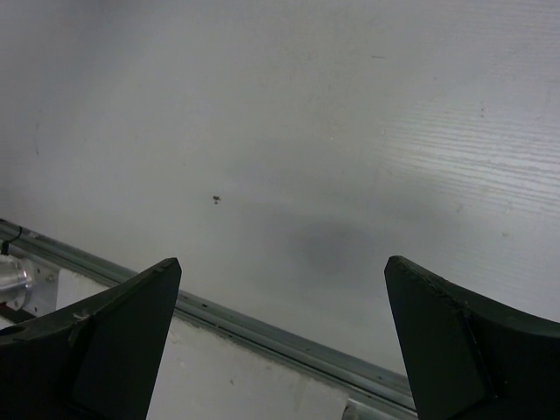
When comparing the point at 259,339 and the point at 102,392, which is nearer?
the point at 102,392

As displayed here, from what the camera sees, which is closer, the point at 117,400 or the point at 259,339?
the point at 117,400

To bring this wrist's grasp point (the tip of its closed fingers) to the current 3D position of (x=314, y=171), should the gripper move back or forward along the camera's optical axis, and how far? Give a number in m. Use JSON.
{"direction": "forward", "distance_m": 0.174}

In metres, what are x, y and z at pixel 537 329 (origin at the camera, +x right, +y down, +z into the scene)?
(0.051, 0.023, 0.068)

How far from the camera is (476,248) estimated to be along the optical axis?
0.278 meters

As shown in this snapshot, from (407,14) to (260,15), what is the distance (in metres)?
0.136

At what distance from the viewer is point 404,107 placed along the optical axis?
28.7 centimetres

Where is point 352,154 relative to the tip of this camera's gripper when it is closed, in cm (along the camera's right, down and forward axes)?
(6.3, -7.5, 15.9)

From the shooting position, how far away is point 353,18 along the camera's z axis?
0.973 feet

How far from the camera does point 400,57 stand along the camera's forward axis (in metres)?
0.285

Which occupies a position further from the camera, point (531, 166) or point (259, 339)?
point (259, 339)

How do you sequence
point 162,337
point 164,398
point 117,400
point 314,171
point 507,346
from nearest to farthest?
point 507,346 → point 117,400 → point 162,337 → point 314,171 → point 164,398

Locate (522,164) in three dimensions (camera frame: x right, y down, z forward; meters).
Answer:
(0.182, -0.036, 0.260)

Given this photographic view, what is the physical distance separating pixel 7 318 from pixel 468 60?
67.3 cm

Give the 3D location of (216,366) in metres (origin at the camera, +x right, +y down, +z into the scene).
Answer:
(-0.075, 0.172, 0.382)

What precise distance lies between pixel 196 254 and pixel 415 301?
306mm

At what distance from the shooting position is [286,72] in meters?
0.324

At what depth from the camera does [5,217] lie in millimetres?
510

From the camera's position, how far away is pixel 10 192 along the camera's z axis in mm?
499

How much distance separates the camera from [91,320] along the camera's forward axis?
8.2cm

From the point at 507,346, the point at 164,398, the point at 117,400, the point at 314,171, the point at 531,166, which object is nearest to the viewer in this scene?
the point at 507,346

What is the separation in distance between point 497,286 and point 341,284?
0.128 meters

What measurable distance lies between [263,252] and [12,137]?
418 millimetres

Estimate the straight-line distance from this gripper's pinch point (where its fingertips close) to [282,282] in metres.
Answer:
0.204

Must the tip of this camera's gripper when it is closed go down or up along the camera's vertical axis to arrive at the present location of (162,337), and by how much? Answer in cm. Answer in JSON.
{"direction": "down", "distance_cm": 2.3}

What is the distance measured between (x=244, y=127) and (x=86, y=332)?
290mm

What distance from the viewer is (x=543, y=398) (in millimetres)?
60
